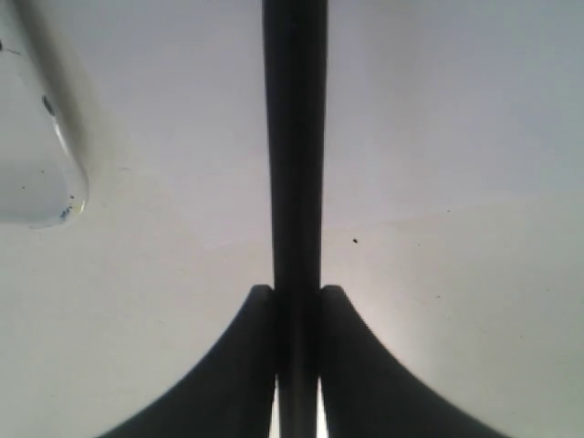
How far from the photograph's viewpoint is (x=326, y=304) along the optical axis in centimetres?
10.3

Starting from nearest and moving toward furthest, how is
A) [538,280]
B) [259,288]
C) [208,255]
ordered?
[259,288]
[538,280]
[208,255]

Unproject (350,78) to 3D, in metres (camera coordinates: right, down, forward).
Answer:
(0.017, -0.034, 0.128)

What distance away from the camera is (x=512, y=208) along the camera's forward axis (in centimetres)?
14.8

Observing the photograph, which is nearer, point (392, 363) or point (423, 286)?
point (392, 363)

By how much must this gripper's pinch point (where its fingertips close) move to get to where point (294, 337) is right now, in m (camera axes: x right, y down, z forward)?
(-0.001, 0.000, -0.015)

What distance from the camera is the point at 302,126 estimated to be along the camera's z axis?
8.5cm

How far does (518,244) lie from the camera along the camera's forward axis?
157mm

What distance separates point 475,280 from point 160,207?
0.124 metres

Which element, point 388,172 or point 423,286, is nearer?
point 388,172

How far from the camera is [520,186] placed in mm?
142

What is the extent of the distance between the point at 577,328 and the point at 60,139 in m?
0.204

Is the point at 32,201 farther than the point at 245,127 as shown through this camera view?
Yes

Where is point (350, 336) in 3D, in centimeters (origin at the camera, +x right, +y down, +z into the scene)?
(1.2, 2.7, 8.9)

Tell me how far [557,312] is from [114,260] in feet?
0.603

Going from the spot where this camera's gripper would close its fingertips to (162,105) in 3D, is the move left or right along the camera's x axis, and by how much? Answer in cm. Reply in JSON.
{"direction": "left", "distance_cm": 4.3}

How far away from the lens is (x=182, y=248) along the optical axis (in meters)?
0.188

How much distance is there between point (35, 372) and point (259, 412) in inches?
10.77

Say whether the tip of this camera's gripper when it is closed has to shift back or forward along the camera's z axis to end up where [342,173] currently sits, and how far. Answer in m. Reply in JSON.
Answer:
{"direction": "forward", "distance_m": 0.030}

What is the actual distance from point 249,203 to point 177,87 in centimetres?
4.9

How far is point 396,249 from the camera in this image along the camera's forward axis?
0.168m

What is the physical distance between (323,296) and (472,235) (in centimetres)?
7.6

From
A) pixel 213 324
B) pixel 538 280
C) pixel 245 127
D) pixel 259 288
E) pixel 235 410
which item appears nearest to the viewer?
pixel 235 410

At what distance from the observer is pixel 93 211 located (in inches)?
7.20

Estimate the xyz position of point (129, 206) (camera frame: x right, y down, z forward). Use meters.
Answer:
(-0.064, 0.003, 0.177)

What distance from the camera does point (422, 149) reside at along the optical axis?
0.456ft

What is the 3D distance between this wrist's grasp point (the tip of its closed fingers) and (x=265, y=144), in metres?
0.058
